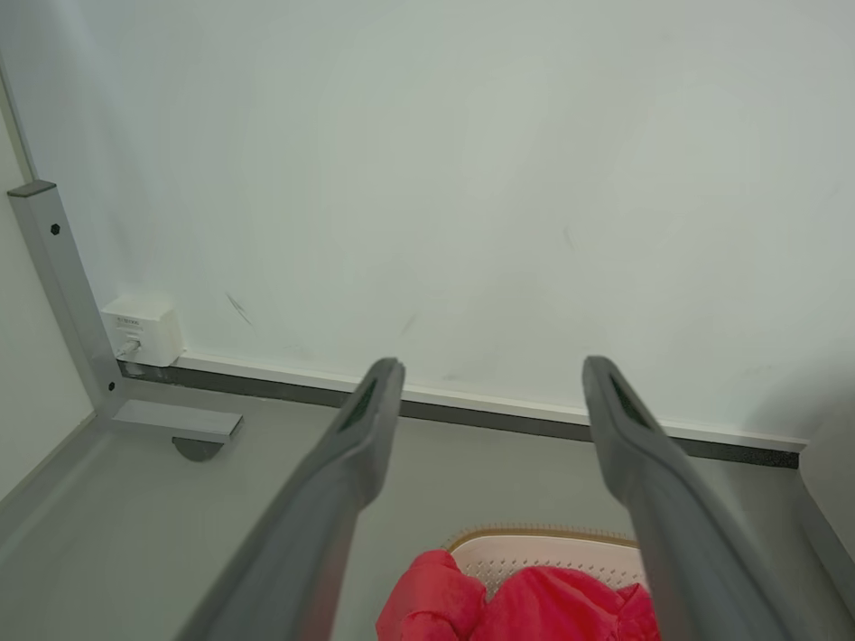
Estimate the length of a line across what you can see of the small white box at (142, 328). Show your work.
Real span ≈ 10.9 cm
Edge pixels: (133, 296), (152, 364)
Span in pixels = sqrt((152 - 133)^2 + (364 - 296)^2) = 71 px
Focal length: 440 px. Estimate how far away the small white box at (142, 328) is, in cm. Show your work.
Depth = focal length * real span / span in pixels = 440 * 10.9 / 71 = 67.5 cm
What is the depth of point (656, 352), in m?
0.695
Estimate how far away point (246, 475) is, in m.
0.635
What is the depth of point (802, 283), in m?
0.623
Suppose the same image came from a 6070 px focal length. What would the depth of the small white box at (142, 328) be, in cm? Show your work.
Depth = focal length * real span / span in pixels = 6070 * 10.9 / 71 = 931.9 cm
